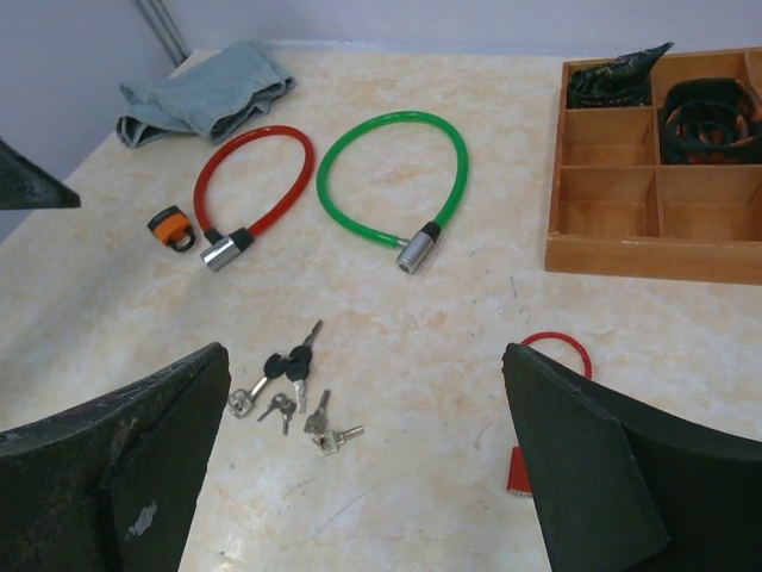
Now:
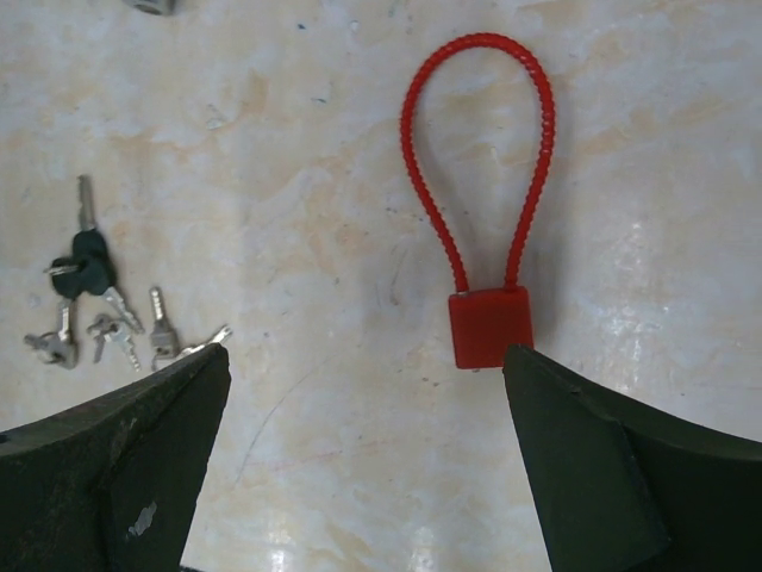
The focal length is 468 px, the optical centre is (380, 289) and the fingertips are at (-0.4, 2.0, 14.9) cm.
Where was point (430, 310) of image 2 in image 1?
[497, 458]
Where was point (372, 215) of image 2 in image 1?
[479, 396]
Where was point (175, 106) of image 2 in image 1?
[392, 309]
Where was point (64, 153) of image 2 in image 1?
[316, 307]
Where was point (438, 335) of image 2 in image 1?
[498, 475]
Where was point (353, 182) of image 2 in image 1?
[475, 376]
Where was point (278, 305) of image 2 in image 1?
[402, 426]
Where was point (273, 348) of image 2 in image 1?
[386, 451]
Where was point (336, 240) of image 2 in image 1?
[454, 401]
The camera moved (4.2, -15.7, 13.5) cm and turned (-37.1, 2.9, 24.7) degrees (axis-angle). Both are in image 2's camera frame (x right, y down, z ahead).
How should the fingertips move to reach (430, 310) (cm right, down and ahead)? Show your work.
In image 1: (497, 458)
Lens distortion: small
Without the rotation = (497, 458) rotated by (37.1, -2.9, -24.7) degrees = (467, 92)
Parallax in y = 92 - 310 = -218 px
Pixels from centre = 92 - 289 = -197 px
Depth = (focal length * move down - pixels from centre * move ahead) / parallax = (468 * (-15.7) - (-197) * 13.5) / (-218) = (-7347.6 - (-2659.5)) / (-218) = -4688.1 / (-218) = 21.5 cm
Right of the camera = (x - centre x) * depth / focal length = (430 - 380) * 21.5 / 468 = 2.3 cm
Down from the camera = (y - centre y) * depth / focal length = (310 - 289) * 21.5 / 468 = 1.0 cm
Offset = (right, down, depth) - fingertips = (2.3, 1.0, 21.5) - (-0.4, 2.0, 14.9) = (2.7, -1.0, 6.6) cm
If I closed now, would that point be between the fingertips? no
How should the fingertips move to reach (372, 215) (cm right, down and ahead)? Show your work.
In image 1: (479, 396)
Lens distortion: small
Without the rotation = (479, 396) rotated by (37.1, -2.9, -24.7) degrees = (431, 36)
Parallax in y = 36 - 215 = -179 px
Pixels from centre = 36 - 289 = -253 px
Depth = (focal length * move down - pixels from centre * move ahead) / parallax = (468 * (-15.7) - (-253) * 13.5) / (-179) = (-7347.6 - (-3415.5)) / (-179) = -3932.1 / (-179) = 22.0 cm
Right of the camera = (x - centre x) * depth / focal length = (372 - 380) * 22.0 / 468 = -0.4 cm
Down from the camera = (y - centre y) * depth / focal length = (215 - 289) * 22.0 / 468 = -3.5 cm
Offset = (right, down, depth) - fingertips = (-0.4, -3.5, 22.0) - (-0.4, 2.0, 14.9) = (0.0, -5.5, 7.1) cm
If I closed now, would that point be between the fingertips? no
